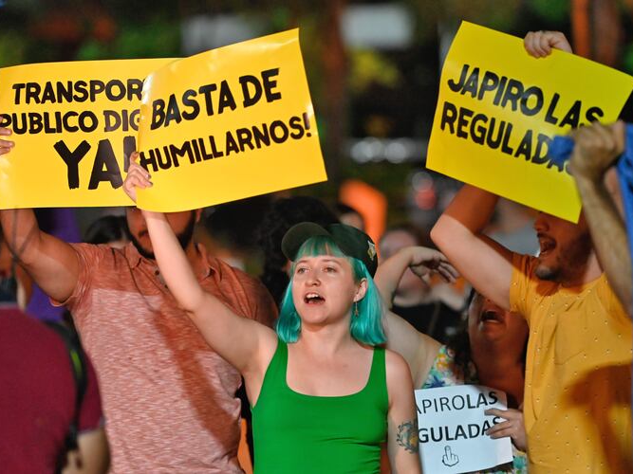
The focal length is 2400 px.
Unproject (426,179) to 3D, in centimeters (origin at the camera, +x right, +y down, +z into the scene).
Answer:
(219, -114, 4778)

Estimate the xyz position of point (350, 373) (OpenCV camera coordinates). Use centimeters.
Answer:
(11, 45, 781)

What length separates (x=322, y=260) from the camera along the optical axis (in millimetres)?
7977

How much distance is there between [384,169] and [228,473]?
35.8 meters

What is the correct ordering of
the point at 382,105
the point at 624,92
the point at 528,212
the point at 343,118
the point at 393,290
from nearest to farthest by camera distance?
the point at 624,92
the point at 393,290
the point at 528,212
the point at 343,118
the point at 382,105

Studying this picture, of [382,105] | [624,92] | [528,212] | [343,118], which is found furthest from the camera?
[382,105]

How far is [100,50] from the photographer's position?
1337 inches

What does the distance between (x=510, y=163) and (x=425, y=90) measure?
39299mm

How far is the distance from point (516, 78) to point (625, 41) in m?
19.1

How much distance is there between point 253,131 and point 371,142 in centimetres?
4382

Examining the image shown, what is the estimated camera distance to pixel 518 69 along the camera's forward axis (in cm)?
804

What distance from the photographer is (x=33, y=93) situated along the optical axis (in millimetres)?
8496

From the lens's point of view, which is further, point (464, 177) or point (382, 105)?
point (382, 105)

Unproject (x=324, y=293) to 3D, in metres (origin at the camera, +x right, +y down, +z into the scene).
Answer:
(0.02, 0.19, 7.87)

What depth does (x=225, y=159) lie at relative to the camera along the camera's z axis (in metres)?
7.94

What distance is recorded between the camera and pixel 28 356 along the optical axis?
5.62 m

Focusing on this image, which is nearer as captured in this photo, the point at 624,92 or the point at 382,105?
the point at 624,92

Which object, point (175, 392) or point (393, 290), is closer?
point (175, 392)

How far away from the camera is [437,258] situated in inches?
379

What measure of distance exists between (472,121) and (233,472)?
1460 millimetres

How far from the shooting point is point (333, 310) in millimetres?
7867

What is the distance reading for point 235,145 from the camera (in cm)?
795

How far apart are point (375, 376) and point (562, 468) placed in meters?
0.67
